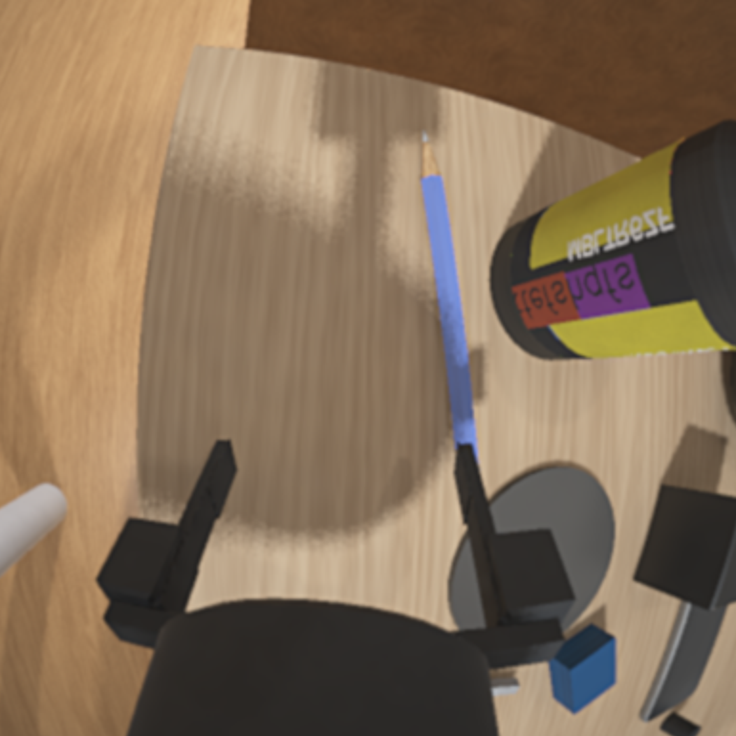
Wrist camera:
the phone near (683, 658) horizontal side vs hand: right
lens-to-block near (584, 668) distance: 14.7cm
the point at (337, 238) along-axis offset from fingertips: 5.6cm
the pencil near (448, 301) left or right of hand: right
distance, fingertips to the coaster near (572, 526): 11.6cm
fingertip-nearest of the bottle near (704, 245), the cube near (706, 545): the bottle
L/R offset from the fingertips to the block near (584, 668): right 10.5cm
